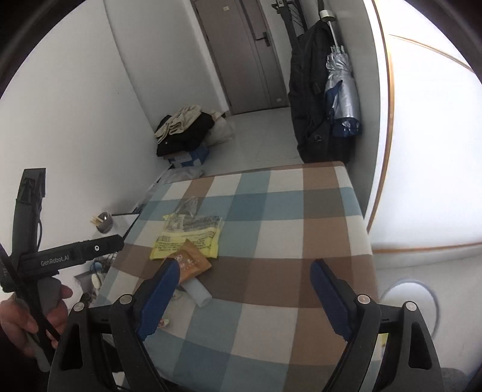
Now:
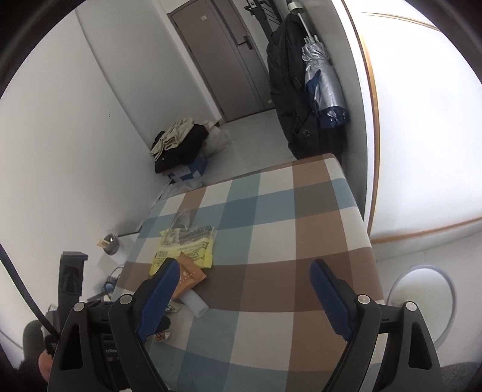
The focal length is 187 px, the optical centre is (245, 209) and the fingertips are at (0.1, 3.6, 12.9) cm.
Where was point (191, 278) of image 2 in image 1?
[196, 266]
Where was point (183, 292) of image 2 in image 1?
[186, 279]
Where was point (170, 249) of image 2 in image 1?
[173, 234]
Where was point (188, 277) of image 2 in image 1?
[192, 265]
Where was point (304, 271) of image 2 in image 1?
[306, 270]
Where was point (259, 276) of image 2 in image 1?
[265, 271]
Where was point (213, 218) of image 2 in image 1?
[220, 209]
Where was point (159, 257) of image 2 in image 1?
[161, 241]
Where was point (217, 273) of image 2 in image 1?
[222, 263]
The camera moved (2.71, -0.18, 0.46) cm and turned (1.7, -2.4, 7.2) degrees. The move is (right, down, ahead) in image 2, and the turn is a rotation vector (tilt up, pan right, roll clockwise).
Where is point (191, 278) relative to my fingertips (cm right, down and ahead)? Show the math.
Match in image 1: (196, 266)
Lens distortion: too large to triangulate
Depth ~ 23.4 cm
Right of the camera ~ -7.4 cm
Down from the camera ~ 9.4 cm
Offset = (right, down, depth) - fingertips = (-7.4, 9.4, 23.4) - (0.1, 3.6, 12.9) = (-7.5, 5.8, 10.5) cm
Between the fingers? no
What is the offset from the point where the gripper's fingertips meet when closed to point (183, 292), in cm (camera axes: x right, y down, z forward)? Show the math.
Match in image 1: (186, 279)
Lens distortion: too large to triangulate
Depth ~ 21.9 cm
Right of the camera ~ -8.2 cm
Down from the camera ~ 10.9 cm
Offset = (right, down, depth) - fingertips = (-8.2, 10.9, 21.9) - (0.1, 3.6, 12.9) = (-8.3, 7.3, 9.0) cm
Between the fingers? no
